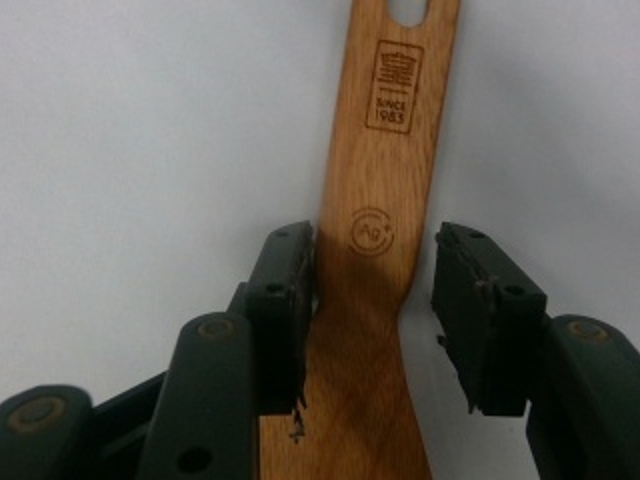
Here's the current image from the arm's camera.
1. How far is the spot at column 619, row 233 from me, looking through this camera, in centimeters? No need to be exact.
11cm.
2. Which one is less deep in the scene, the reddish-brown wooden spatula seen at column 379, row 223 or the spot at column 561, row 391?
The spot at column 561, row 391.
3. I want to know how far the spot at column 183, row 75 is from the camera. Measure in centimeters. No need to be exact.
11cm.
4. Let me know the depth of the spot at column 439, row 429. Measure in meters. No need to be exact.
0.12m.
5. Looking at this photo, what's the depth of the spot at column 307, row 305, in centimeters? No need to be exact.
9cm.
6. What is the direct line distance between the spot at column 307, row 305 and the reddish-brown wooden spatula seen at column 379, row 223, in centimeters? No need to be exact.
3cm.
